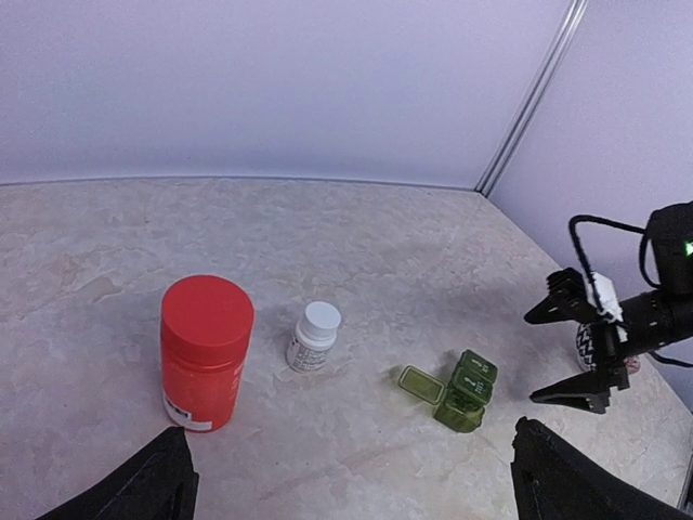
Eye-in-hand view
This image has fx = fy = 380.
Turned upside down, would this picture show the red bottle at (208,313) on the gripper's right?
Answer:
yes
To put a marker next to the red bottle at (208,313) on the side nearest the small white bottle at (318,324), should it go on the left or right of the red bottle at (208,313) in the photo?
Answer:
right
